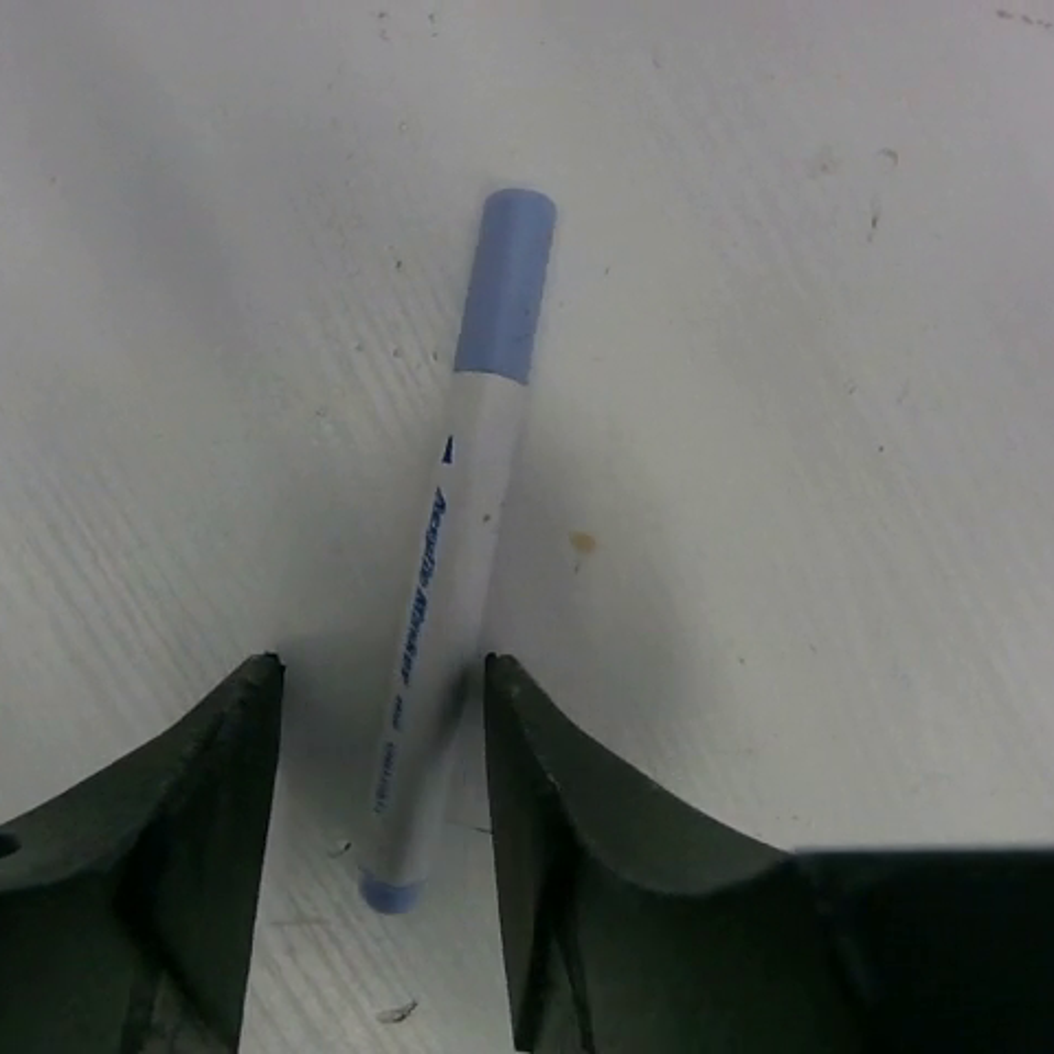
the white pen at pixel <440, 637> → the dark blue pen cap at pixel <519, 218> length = 7.2 centimeters
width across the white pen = 1.3 centimeters
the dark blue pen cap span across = 1.2 centimeters
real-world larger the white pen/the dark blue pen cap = the white pen
